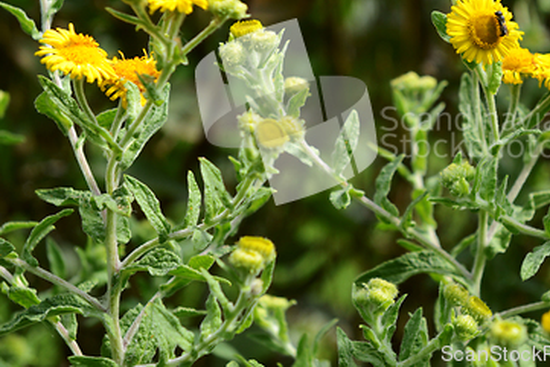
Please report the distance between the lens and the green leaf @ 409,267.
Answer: About 11.0 inches.
